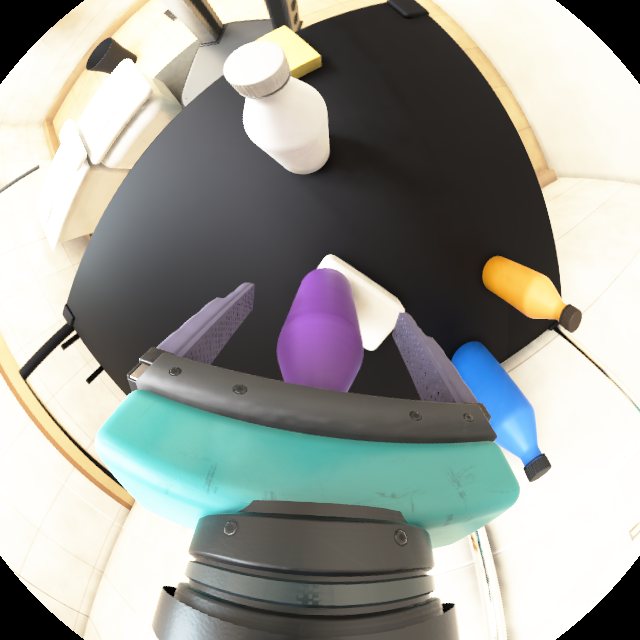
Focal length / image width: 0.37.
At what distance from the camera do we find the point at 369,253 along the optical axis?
0.32m

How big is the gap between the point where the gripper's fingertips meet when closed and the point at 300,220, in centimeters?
16.1

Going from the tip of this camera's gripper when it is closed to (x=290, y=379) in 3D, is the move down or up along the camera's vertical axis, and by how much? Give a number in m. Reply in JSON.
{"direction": "down", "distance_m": 0.043}

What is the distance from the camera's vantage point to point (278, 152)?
0.16m

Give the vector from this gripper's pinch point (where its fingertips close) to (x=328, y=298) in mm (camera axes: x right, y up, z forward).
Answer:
(1, 8, -23)

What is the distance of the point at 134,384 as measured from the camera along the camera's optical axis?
72 millimetres

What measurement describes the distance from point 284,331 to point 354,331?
4.8 centimetres

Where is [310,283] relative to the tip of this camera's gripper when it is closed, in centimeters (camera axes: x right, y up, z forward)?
(-1.4, 2.6, 2.1)

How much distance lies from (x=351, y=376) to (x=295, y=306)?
2.99 inches

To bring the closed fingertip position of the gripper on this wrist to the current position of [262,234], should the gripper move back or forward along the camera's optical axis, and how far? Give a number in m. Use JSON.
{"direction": "forward", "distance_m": 0.106}

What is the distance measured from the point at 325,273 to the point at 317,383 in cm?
15.4

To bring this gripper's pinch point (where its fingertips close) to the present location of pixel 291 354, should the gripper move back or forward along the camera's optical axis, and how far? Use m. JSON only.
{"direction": "back", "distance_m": 0.065}

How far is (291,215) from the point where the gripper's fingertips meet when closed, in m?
0.17

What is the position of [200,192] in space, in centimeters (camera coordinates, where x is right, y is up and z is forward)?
(-17.5, 18.7, 28.7)

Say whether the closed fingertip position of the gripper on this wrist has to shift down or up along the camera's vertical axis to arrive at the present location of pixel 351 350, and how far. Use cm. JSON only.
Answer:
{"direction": "down", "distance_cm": 2.8}

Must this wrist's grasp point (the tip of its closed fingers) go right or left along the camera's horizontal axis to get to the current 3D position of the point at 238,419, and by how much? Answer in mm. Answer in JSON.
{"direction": "left", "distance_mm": 28}

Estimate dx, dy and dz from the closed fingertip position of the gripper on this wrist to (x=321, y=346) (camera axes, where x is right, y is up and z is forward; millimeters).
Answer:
(-4, -24, -69)

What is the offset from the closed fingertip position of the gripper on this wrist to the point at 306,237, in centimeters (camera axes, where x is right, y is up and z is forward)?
(-2.4, 10.4, 10.6)

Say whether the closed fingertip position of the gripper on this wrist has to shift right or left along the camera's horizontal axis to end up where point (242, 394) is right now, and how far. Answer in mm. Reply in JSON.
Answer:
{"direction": "left", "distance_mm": 29}

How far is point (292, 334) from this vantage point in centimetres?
15.3
